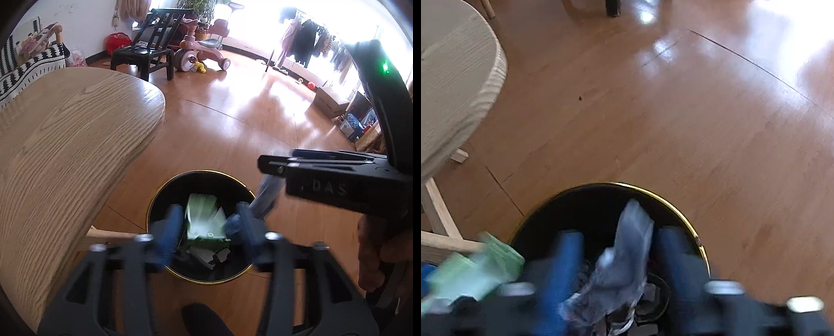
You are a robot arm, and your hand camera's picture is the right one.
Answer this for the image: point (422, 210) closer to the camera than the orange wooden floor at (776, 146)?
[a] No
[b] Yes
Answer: b
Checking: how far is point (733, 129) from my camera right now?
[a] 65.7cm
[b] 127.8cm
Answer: a
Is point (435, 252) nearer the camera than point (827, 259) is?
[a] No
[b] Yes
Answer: b
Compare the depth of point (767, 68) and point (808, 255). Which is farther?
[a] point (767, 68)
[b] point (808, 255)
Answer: a
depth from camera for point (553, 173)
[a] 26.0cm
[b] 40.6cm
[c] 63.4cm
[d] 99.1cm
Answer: c
